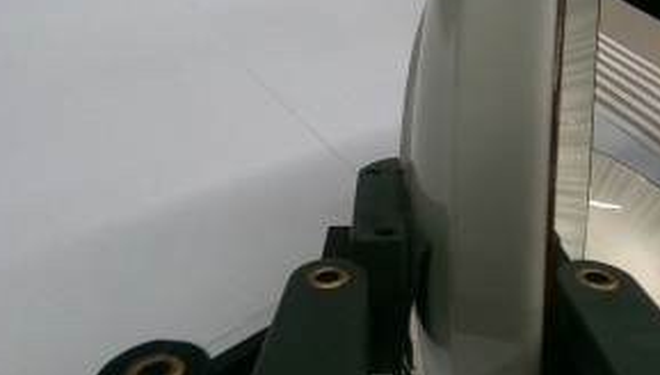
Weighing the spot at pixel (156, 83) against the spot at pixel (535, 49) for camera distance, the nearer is the spot at pixel (535, 49).
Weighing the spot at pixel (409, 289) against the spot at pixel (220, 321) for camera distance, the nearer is the spot at pixel (409, 289).
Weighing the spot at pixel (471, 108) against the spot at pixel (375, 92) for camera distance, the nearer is the spot at pixel (471, 108).
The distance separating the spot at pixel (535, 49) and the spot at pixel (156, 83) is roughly 24.7 cm.
